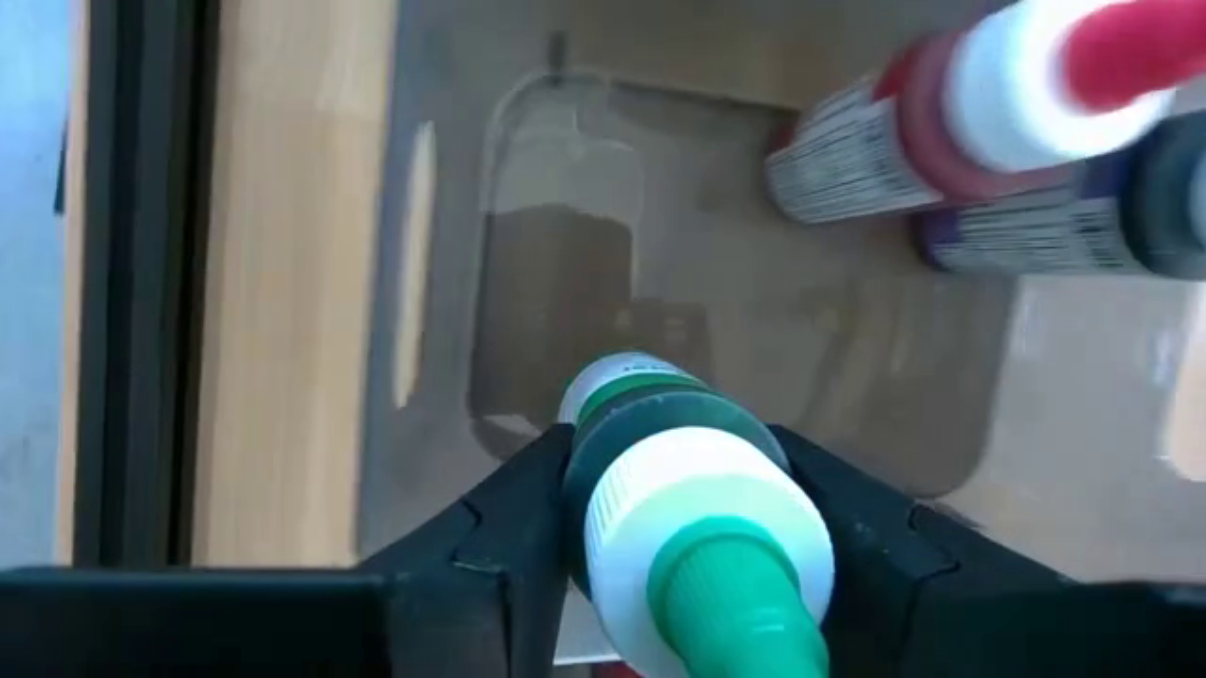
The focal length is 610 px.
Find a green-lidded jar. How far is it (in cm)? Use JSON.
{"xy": [701, 552], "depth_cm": 6.2}
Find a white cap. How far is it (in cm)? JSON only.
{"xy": [1024, 130], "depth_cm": 9.5}
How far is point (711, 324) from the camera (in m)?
0.19
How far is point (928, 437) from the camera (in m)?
0.21
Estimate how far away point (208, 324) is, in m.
0.17
